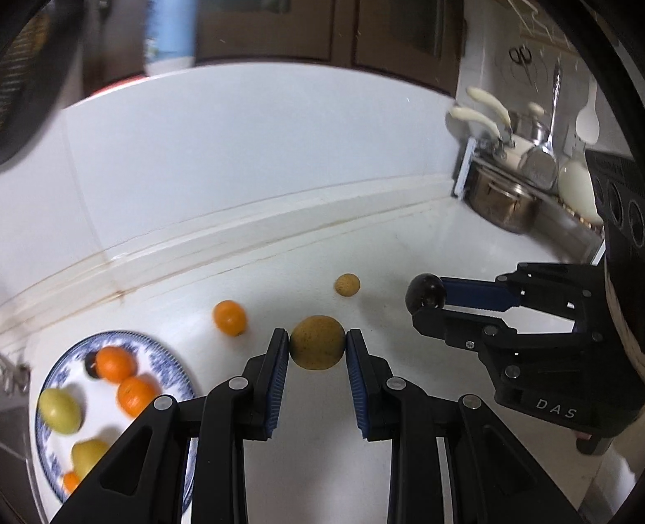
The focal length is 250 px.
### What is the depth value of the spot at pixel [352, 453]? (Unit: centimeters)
15.4

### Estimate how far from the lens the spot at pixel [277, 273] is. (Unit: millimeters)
310

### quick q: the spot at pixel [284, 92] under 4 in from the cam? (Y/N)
N

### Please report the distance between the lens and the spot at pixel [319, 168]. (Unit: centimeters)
34.8

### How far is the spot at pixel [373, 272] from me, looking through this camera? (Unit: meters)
0.325

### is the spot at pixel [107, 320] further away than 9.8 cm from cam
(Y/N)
Y

